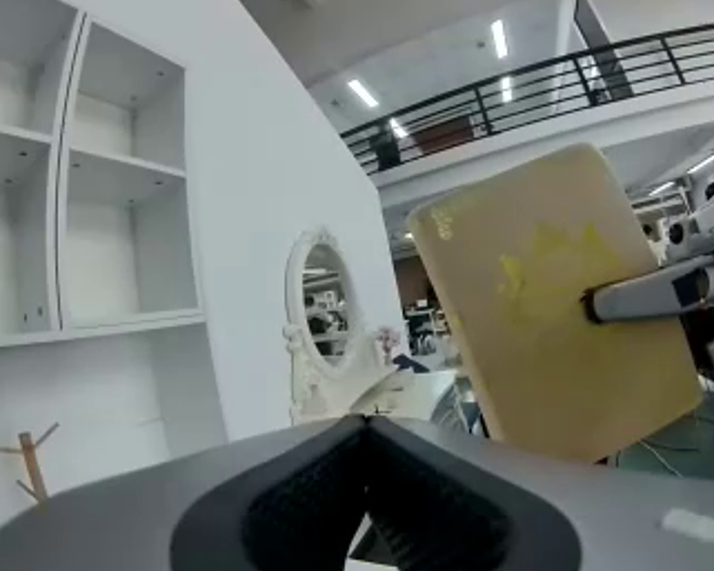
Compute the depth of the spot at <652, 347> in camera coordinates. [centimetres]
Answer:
It's roughly 19.8 centimetres from the lens.
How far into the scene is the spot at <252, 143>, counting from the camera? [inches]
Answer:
Depth: 48.7 inches.
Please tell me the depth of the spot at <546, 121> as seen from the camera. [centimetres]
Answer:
320.5 centimetres or so.
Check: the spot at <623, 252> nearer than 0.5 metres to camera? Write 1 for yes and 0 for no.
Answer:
1
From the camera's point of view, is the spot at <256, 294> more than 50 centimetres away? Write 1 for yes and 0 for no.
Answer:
1
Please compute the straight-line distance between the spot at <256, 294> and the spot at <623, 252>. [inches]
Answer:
Estimated: 42.5 inches.
